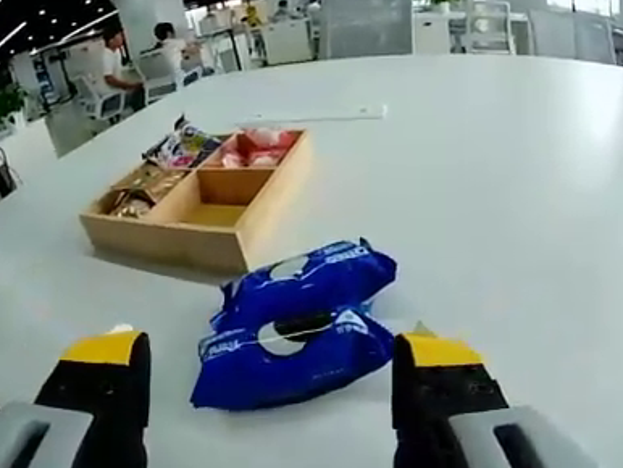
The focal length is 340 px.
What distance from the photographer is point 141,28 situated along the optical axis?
4.133 metres

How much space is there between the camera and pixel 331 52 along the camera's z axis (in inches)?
52.03

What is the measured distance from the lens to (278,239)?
12.10 inches

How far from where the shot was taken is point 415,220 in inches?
11.83

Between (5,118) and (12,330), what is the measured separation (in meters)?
2.137

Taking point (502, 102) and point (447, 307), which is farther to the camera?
point (502, 102)

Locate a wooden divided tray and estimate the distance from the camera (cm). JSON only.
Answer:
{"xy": [184, 241], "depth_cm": 26.7}

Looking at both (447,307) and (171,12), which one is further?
(171,12)

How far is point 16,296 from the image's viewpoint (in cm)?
26.9

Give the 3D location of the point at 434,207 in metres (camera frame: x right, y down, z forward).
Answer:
(0.118, -0.022, 0.310)

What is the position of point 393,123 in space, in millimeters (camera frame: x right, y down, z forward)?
(128, -165, 490)

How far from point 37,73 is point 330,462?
6.280m

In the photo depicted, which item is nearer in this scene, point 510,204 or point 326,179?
point 510,204

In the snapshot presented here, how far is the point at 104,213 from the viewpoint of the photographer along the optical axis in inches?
13.06

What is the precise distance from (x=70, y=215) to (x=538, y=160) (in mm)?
633

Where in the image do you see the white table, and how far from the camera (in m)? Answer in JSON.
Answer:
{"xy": [536, 208], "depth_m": 0.277}

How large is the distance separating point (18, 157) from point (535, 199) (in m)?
2.274

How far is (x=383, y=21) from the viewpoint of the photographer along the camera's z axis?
1145 mm

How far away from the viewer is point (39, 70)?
372.3 cm
